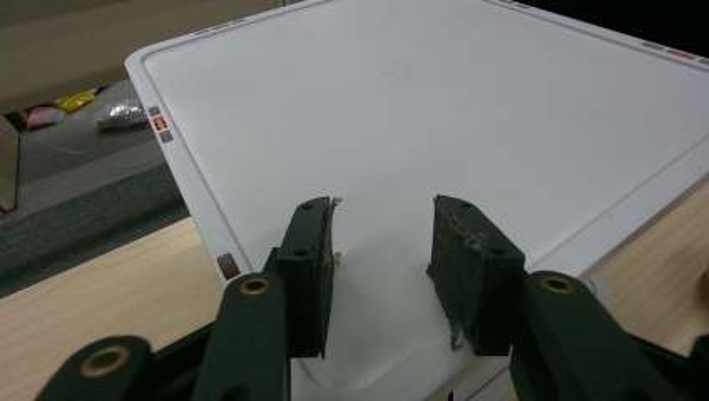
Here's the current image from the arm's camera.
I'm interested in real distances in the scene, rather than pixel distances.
Q1. The spot at x=191, y=279 and the spot at x=117, y=218: distance? Use a full sentence.
A1. The spot at x=117, y=218 lies at a distance from the spot at x=191, y=279 of about 114.7 centimeters.

Q2. how far apart the spot at x=609, y=114 and the spot at x=554, y=164
Use a full sentence.
A2. The actual distance between the spot at x=609, y=114 and the spot at x=554, y=164 is close to 4.7 centimeters.

Q3. Is the camera more than 20 centimeters away from the spot at x=343, y=241? Reply YES or NO.
A3. NO.

Q4. From where this photo was taken, how far away is the spot at x=117, y=218? Use a full sentence.
A4. The z-distance from the camera to the spot at x=117, y=218 is 123.7 centimeters.

Q5. Which sits closer to the camera, the spot at x=554, y=164 or the spot at x=308, y=264, in this frame? Use a full sentence.
A5. Of the two, the spot at x=554, y=164 and the spot at x=308, y=264, the one nearest the camera is the spot at x=308, y=264.

